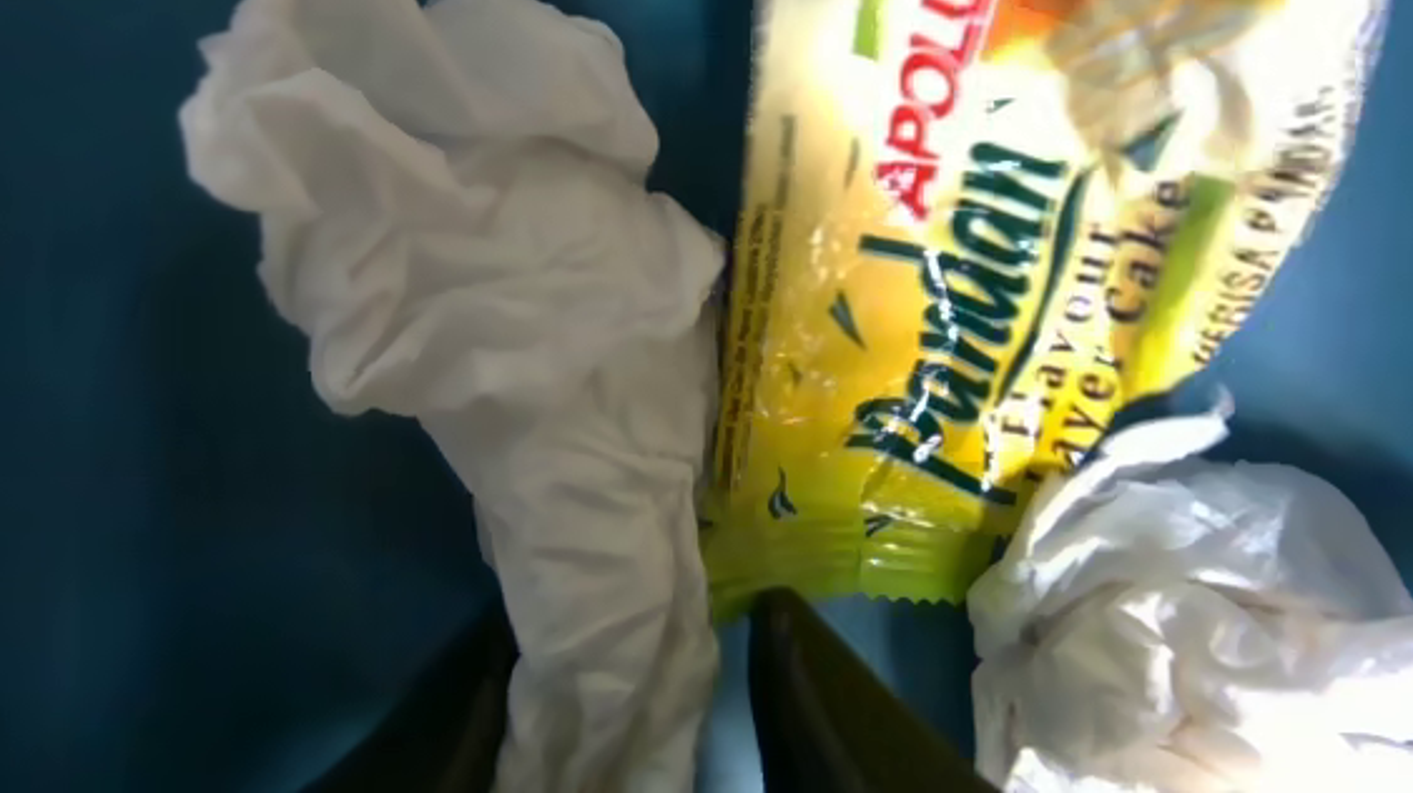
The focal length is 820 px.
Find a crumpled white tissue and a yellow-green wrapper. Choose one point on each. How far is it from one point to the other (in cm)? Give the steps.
Crumpled white tissue: pixel (458, 242), depth ≈ 7.3 cm
Yellow-green wrapper: pixel (932, 319), depth ≈ 8.4 cm
Gap in the image plane ≈ 4.7 cm
Depth gap = 8.4 − 7.3 = 1.1 cm
Total distance = √(gap in the image plane² + depth gap²) = √(4.7² + 1.1²) = 4.8 cm
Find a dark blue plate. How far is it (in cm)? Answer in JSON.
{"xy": [33, 515], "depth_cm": 9.5}
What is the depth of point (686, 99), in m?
0.096
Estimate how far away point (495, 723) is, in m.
0.070
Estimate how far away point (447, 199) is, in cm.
7.2
